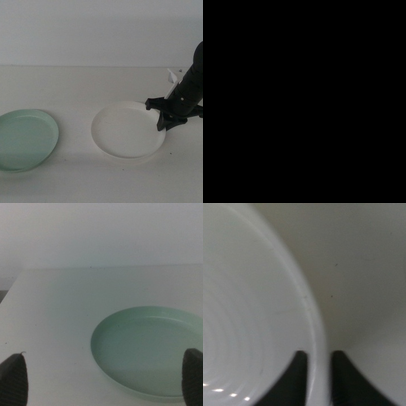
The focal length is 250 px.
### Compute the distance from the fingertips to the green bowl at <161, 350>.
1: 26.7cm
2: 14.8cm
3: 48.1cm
1

